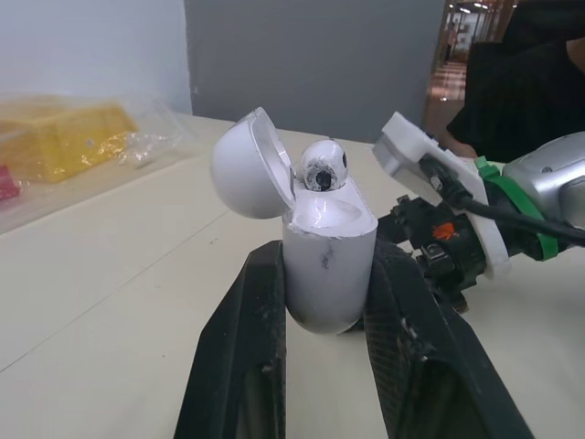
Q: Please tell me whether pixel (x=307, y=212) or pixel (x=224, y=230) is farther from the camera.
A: It's pixel (x=224, y=230).
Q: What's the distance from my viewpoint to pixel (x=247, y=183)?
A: It's about 7.4 cm away.
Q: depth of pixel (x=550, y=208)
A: Pixel (x=550, y=208) sits about 20.0 cm away.
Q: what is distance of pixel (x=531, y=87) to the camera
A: I'd say 86.1 cm.
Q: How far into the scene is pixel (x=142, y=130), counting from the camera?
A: It's roughly 58.4 cm from the lens.
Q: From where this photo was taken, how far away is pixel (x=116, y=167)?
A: That's 50.6 cm.
